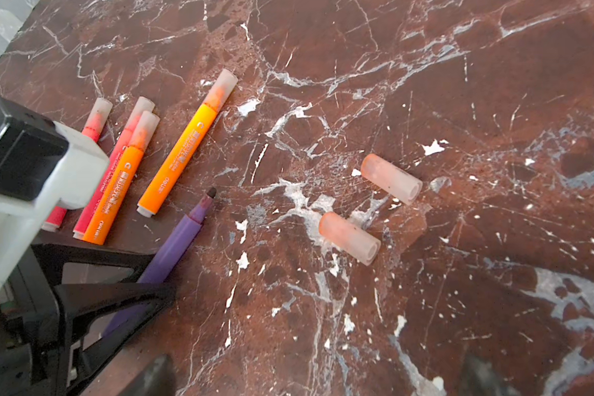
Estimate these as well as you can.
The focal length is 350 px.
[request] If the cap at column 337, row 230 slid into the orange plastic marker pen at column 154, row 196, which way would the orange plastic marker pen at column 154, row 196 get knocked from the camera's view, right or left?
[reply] Left
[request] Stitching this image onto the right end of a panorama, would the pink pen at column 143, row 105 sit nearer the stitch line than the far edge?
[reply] Yes
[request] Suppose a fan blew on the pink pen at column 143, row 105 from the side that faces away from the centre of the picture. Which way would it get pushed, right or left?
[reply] Right
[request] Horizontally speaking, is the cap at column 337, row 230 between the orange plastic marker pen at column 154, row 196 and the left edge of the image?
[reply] No
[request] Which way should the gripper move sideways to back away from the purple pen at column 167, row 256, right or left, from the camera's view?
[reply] Right
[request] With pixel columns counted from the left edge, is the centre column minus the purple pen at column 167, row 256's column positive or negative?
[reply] Positive
